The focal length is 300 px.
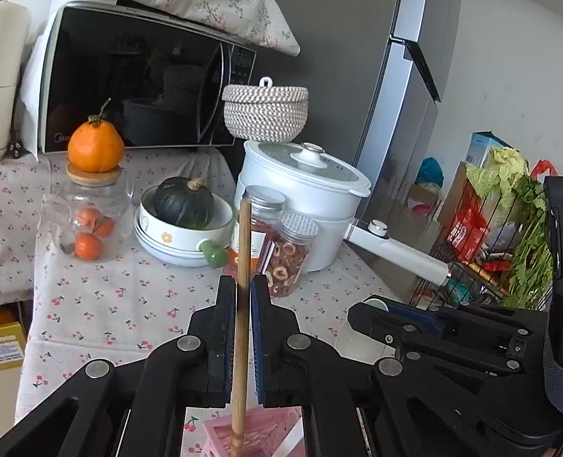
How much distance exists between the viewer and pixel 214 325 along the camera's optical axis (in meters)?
0.09

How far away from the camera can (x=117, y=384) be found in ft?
0.20

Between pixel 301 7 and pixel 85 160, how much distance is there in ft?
2.45

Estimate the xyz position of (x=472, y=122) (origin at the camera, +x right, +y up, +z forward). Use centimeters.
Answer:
(201.0, 102.5, 244.6)

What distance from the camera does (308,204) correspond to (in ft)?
1.45

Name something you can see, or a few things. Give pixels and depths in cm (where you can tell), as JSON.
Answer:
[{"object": "chopstick", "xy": [240, 317]}, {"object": "tablecloth", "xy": [98, 308], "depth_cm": 30.2}, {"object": "white handle", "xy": [281, 452], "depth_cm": 16.6}]

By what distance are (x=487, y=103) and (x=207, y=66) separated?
3039 mm

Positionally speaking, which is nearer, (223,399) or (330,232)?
(223,399)

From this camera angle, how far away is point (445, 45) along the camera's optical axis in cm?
89.2

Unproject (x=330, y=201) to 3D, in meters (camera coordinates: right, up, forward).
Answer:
(0.075, 0.040, 0.447)

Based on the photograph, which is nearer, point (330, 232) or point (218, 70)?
point (330, 232)

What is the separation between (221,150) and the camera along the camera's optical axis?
77.7 centimetres

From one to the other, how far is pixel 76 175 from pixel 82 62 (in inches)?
7.53

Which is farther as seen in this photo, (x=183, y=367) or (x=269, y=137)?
(x=269, y=137)

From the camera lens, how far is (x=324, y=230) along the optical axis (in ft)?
1.55

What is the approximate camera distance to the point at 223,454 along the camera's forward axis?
13.7 cm

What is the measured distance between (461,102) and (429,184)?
3.263 feet

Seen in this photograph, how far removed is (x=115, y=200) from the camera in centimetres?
38.8
